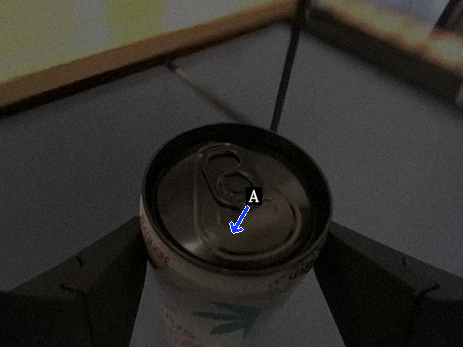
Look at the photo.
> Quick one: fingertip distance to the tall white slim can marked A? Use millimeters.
About 29 millimeters
